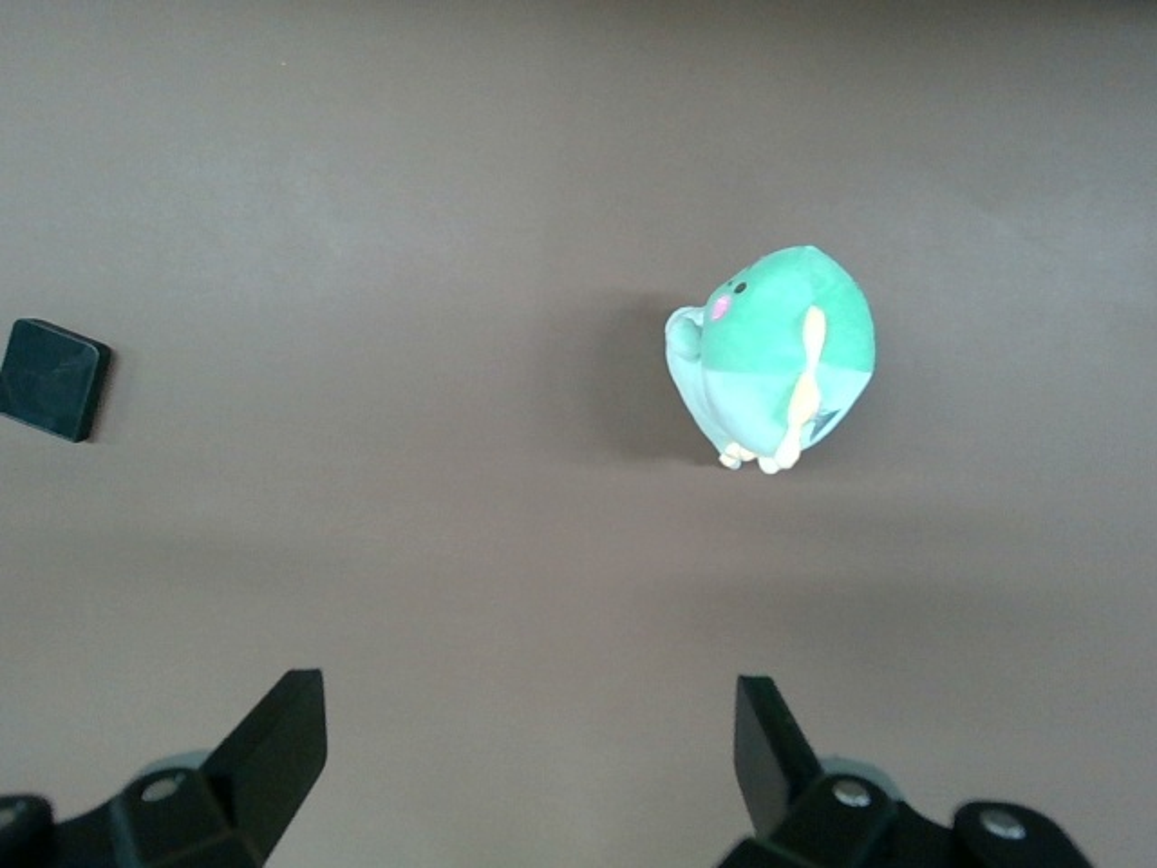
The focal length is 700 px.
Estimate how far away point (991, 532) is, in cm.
59.0
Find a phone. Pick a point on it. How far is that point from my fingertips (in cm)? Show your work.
Where the fingertips would meet: at (537, 691), depth ≈ 16.4 cm
Phone: at (53, 380), depth ≈ 57.2 cm
Ahead = object depth - fingertip depth = 57.2 - 16.4 = 40.8 cm
Right of the fingertips ≈ -42.7 cm
Down from the fingertips ≈ -10.6 cm
Straight-line distance = √(ahead² + right² + down²) = √(40.8² + (-42.7)² + (-10.6)²) = 60.0 cm
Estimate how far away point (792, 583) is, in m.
0.598
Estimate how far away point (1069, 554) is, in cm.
59.2
